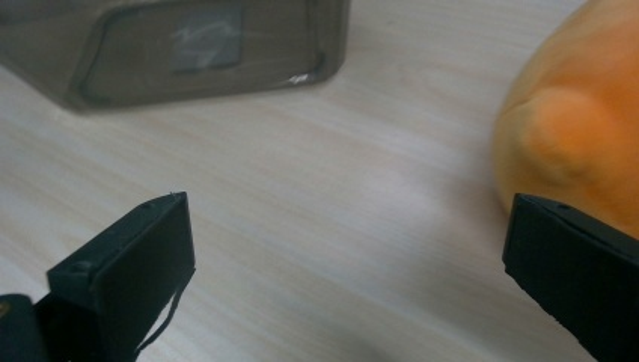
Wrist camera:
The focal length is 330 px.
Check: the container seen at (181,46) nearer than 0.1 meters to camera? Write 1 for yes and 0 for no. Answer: 0
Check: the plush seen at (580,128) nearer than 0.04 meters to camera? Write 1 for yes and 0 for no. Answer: 0
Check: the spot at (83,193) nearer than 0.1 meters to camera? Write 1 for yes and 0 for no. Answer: 0
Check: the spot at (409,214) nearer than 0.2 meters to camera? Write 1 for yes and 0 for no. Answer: 1
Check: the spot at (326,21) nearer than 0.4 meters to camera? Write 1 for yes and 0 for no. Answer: 1
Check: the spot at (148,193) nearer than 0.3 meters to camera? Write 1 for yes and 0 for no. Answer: 1
